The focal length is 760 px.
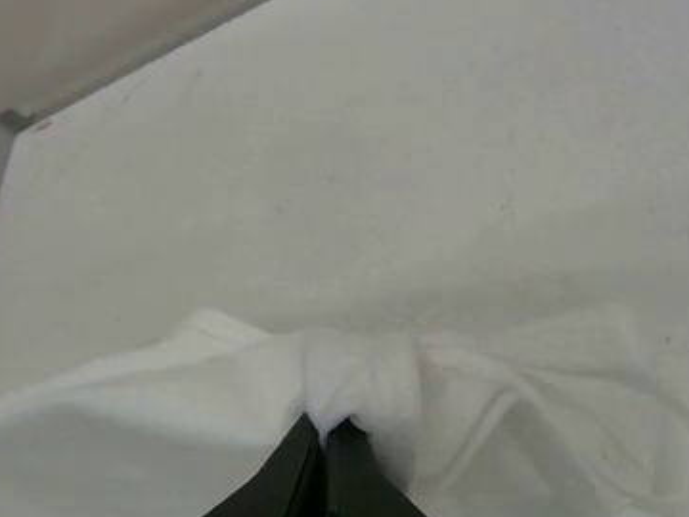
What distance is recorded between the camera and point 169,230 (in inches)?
23.24

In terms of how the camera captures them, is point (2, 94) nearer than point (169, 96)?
No

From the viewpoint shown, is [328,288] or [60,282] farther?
[60,282]

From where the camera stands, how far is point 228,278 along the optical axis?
1.721ft

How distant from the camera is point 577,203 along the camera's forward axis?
383 mm

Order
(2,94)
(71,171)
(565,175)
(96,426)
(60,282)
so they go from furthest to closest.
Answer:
(2,94) > (71,171) > (60,282) > (565,175) > (96,426)

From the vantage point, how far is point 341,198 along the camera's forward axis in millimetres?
489

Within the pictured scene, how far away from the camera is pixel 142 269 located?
0.591 meters

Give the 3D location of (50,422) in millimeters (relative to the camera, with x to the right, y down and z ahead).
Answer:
(-80, 44, 201)

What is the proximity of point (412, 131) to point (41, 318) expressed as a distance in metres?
0.378

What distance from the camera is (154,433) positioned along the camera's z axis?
7.39 inches

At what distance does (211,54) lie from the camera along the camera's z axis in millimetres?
663

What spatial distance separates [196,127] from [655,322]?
41.6cm

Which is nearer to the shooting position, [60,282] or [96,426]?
[96,426]

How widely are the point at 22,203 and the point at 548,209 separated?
1.885ft

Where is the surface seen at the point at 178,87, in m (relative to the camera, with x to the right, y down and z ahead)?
(-0.144, -0.148, 0.672)

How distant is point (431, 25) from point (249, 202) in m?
0.171

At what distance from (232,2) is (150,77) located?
4.08 inches

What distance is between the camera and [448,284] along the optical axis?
1.342 ft

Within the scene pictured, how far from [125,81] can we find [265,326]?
14.59 inches

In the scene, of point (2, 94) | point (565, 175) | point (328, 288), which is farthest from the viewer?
point (2, 94)

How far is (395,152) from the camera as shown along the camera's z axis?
477mm

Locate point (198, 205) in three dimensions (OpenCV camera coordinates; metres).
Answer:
(-0.111, -0.039, 0.581)
